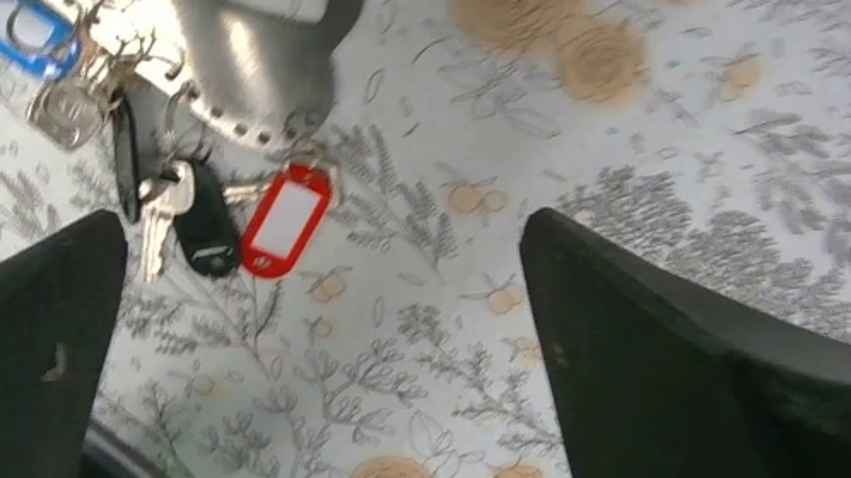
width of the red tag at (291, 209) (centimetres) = 2.2
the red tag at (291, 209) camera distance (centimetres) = 26.9
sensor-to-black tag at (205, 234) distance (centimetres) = 27.1
